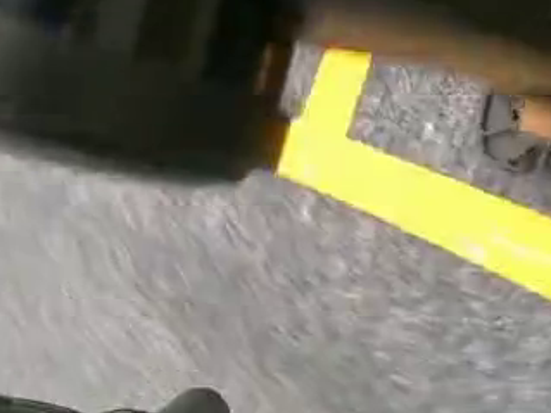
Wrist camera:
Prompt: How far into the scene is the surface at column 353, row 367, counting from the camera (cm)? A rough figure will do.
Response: 64 centimetres

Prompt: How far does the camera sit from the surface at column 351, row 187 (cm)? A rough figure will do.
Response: 66 centimetres

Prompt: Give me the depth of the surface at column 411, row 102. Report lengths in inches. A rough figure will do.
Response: 25 inches

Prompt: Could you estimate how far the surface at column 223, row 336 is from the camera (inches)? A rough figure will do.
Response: 29 inches

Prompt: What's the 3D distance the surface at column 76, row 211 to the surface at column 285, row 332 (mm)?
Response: 317 millimetres

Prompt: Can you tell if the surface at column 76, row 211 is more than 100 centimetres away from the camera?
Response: no

